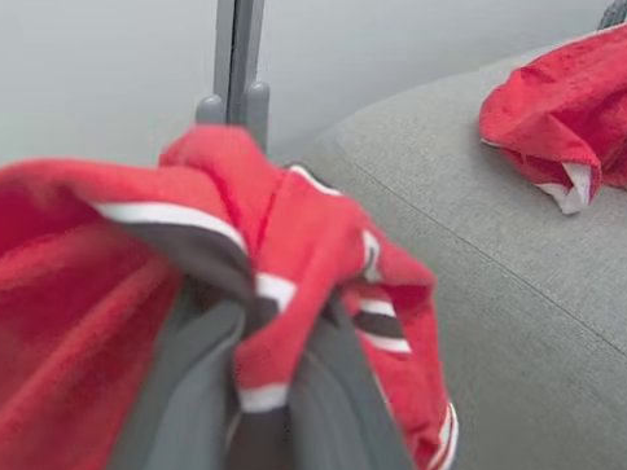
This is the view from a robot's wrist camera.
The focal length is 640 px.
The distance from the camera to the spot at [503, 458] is 47.4 centimetres.
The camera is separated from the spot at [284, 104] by 90.7 centimetres.
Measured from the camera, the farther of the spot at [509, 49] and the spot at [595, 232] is the spot at [509, 49].
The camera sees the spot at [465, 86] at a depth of 65.2 centimetres.
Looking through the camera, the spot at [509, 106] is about 51.4 centimetres away.
